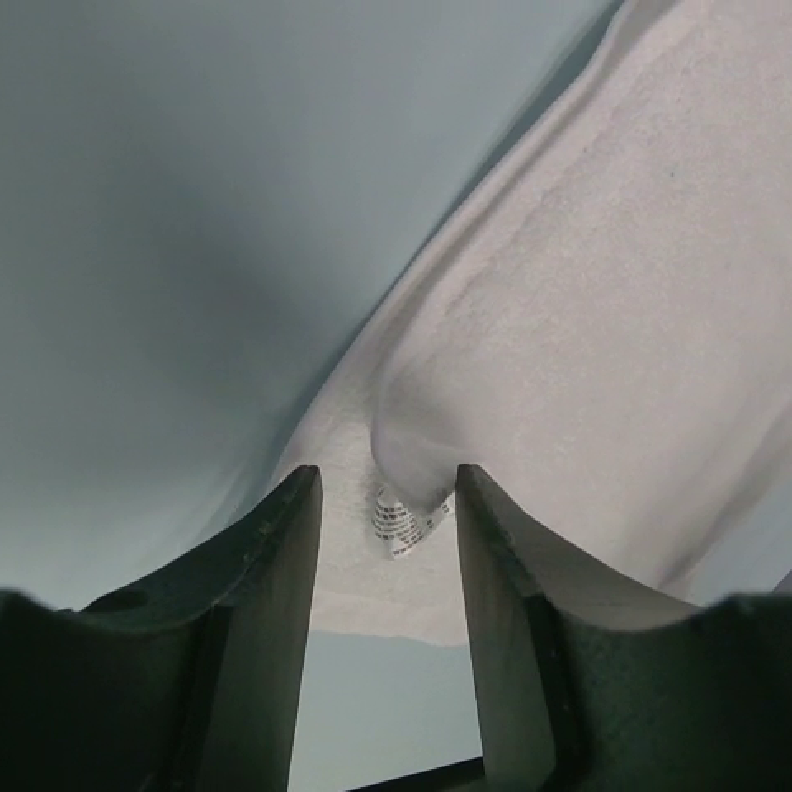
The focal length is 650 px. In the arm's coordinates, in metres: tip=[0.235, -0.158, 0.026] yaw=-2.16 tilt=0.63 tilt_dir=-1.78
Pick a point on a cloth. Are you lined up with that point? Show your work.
Cloth: at (664, 306)
Going straight down, the gripper lands at: (345, 435)
Gap right in the picture ~ 0.119 m
Gap up in the picture ~ 0.000 m
Picture right, in the arm's axes = (cos(yaw), sin(yaw)) = (cos(-2.16), sin(-2.16)) = (-0.556, -0.831)
Picture up, in the arm's axes = (-sin(yaw), cos(yaw)) = (0.831, -0.556)
Move = gap right * picture right + gap up * picture up = 0.119 * (-0.556, -0.831) + 0.000 * (0.831, -0.556) = (-0.066, -0.099) m
Target = tip + move = (0.235, -0.158) + (-0.066, -0.099) = (0.169, -0.257) m
Length of the move = sqrt((-0.066)**2 + (-0.099)**2) = 0.119 m
Lined up (within 0.02 m)? 0.119 >= 0.02, so no
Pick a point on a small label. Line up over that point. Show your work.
Small label: at (400, 528)
Going straight down, the gripper lands at: (345, 435)
Gap right in the picture ~ 0.016 m
Gap up in the picture ~ -0.044 m
Picture right, in the arm's axes = (cos(yaw), sin(yaw)) = (cos(-2.16), sin(-2.16)) = (-0.556, -0.831)
Picture up, in the arm's axes = (-sin(yaw), cos(yaw)) = (0.831, -0.556)
Move = gap right * picture right + gap up * picture up = 0.016 * (-0.556, -0.831) + (-0.044) * (0.831, -0.556) = (-0.045, 0.011) m
Target = tip + move = (0.235, -0.158) + (-0.045, 0.011) = (0.190, -0.147) m
Length of the move = sqrt((-0.045)**2 + 0.011**2) = 0.046 m
Lined up before the move (within 0.02 m)? 0.046 >= 0.02, so no
